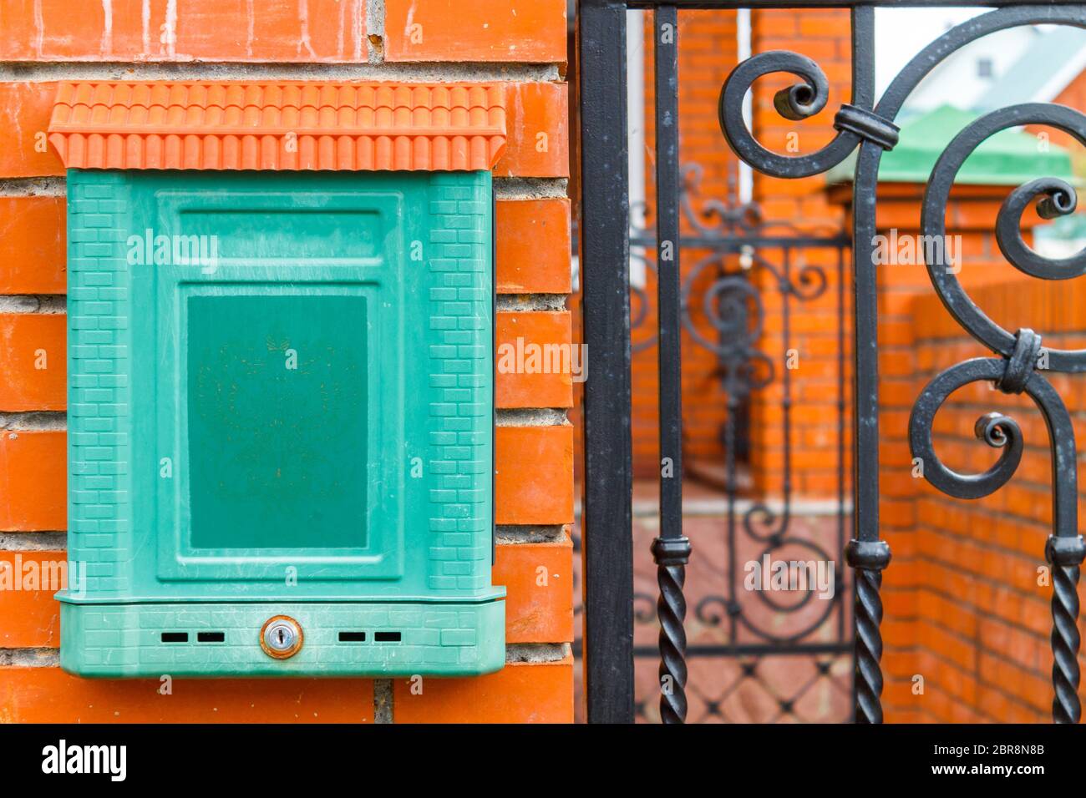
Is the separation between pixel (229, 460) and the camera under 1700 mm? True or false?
true
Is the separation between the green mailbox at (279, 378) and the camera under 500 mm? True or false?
false
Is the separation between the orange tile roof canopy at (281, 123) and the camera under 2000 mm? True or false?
true
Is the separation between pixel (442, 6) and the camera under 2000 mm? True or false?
true
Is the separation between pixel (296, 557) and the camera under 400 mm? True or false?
false
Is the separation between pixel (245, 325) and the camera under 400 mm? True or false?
false
